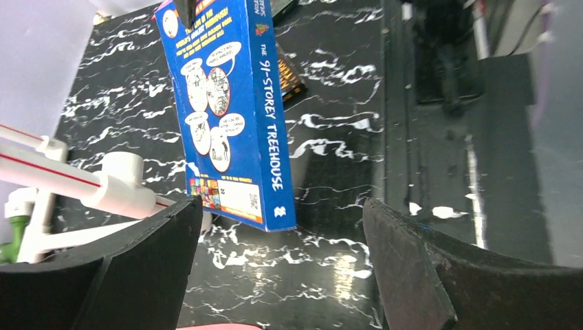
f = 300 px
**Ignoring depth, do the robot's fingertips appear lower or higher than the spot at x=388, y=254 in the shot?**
higher

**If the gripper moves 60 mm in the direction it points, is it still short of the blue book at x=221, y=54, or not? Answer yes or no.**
yes

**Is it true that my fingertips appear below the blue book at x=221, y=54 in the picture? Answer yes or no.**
yes

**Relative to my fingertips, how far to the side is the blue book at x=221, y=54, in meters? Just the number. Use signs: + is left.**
0.047

